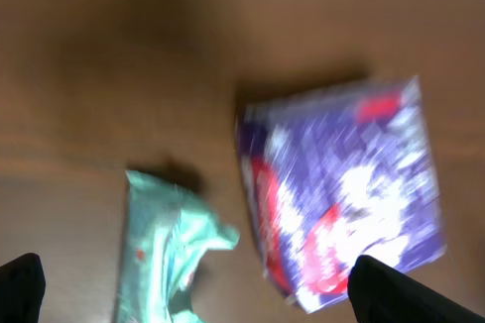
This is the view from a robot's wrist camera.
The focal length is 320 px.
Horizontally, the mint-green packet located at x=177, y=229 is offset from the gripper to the left.
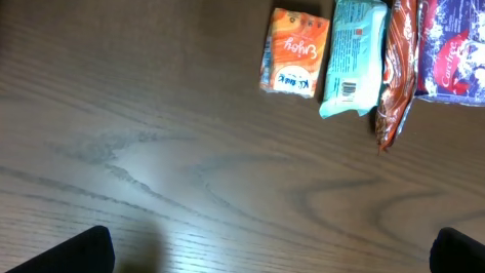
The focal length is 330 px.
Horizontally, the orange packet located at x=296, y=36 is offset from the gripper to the right.
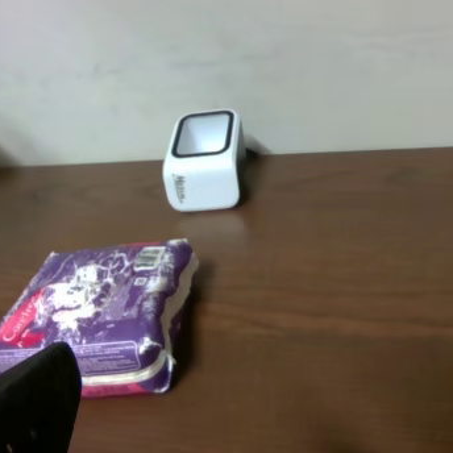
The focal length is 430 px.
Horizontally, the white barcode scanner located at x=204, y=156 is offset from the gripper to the left.
